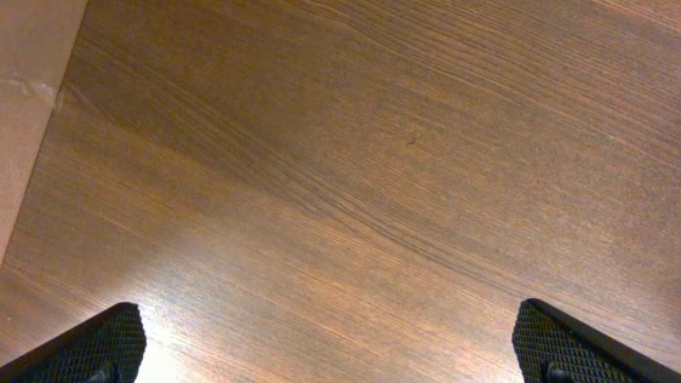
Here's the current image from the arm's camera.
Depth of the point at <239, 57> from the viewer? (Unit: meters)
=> 0.378 m
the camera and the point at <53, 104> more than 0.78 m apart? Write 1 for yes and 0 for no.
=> 0
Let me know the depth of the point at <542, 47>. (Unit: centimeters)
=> 34.9 cm
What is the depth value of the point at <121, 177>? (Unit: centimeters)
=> 40.3 cm
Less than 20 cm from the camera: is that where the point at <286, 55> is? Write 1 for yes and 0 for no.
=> 0
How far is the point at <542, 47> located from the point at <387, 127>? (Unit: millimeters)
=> 153 mm
